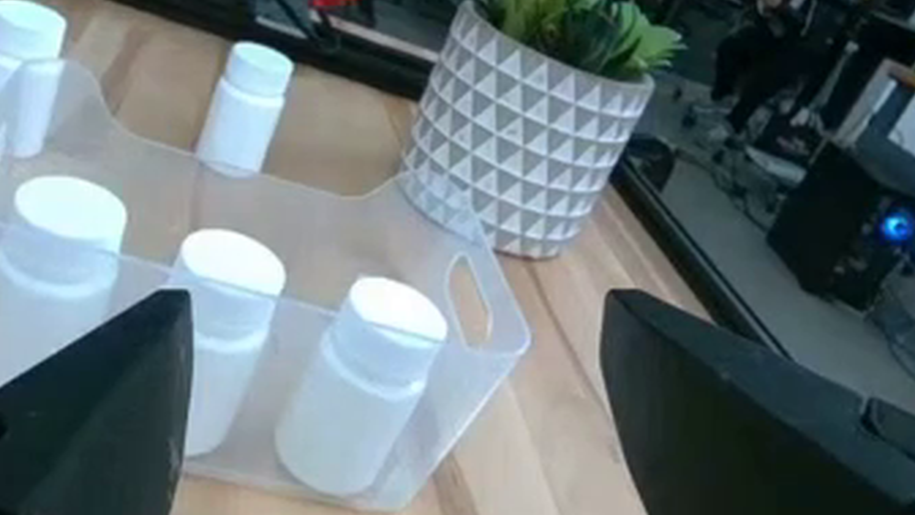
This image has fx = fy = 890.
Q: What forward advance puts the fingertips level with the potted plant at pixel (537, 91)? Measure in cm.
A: Measured along the approach axis, the fingertips are short of the potted plant at pixel (537, 91) by 40.2cm.
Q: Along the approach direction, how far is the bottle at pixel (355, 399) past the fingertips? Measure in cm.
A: Along where the gripper points, the separation between its tips and the bottle at pixel (355, 399) is 15.3cm.
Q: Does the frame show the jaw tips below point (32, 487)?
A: No.
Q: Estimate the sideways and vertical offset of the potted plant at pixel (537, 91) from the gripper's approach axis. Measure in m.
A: The in-plane displacement from the gripper axis to the potted plant at pixel (537, 91) amounts to 0.107m right and 0.071m down.
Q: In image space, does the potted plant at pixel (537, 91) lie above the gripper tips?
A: Yes.
